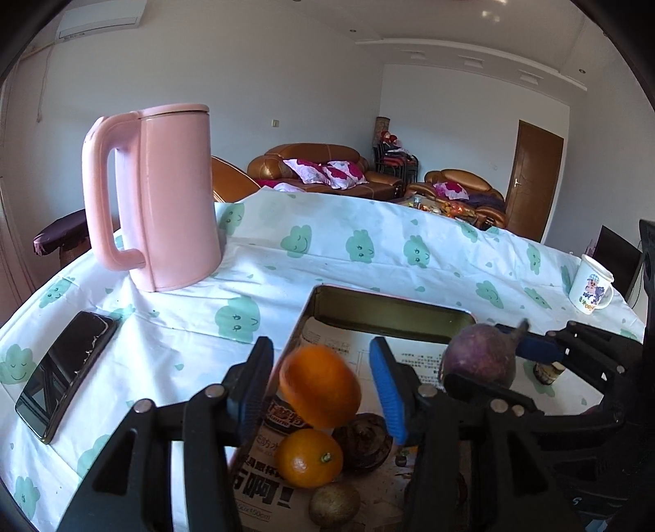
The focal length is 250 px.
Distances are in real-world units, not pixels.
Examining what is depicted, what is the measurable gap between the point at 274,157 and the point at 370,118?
251.5cm

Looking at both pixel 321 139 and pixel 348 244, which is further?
pixel 321 139

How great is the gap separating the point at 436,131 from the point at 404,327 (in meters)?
4.553

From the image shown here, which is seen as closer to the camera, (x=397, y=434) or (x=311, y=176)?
(x=397, y=434)

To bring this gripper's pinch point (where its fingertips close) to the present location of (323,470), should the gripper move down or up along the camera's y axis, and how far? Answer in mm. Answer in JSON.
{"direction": "down", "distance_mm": 49}

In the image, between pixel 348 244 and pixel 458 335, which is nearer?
pixel 458 335

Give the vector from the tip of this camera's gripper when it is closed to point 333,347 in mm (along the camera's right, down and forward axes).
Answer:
(11, 23, 82)

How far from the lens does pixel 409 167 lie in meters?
3.679

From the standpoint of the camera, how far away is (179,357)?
179 mm

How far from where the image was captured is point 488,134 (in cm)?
290.2

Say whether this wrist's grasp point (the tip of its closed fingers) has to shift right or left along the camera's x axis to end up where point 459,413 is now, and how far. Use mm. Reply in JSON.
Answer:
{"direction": "right", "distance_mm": 46}

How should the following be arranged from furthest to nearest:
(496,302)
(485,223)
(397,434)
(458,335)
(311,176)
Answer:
(485,223)
(311,176)
(496,302)
(458,335)
(397,434)

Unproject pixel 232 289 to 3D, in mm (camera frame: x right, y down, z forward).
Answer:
(-96, 10, 262)

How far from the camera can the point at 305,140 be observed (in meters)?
2.870

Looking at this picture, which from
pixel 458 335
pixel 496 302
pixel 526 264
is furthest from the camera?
pixel 526 264

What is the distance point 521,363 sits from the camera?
0.641ft

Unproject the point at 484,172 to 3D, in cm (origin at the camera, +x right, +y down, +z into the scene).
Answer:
(272.4, -178.4, 320.8)

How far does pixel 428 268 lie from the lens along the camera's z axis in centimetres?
35.3

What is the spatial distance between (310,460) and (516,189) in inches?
181.87

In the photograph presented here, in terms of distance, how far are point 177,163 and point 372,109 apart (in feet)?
15.295

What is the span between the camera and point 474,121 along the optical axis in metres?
2.945

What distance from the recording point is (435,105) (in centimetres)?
321.4

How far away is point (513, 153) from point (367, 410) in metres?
4.600

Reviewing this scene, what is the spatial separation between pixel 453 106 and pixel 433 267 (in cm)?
448.7

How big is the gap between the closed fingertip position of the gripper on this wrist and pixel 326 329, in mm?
98

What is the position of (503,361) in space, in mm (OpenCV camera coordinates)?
(96, 43, 101)

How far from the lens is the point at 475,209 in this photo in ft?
9.185
